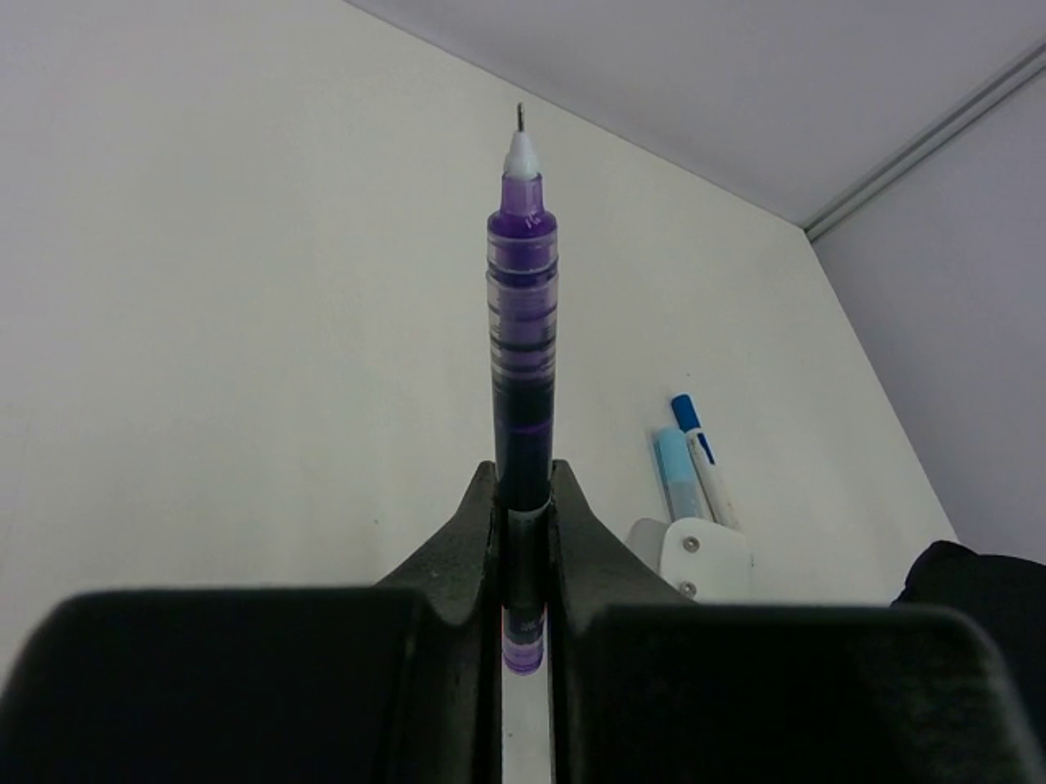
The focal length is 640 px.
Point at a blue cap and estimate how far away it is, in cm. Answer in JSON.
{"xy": [674, 456], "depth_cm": 47.7}
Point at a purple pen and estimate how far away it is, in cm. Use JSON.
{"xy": [520, 229], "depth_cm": 8.2}
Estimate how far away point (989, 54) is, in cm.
77.1
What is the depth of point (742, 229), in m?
0.816
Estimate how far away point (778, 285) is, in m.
0.792
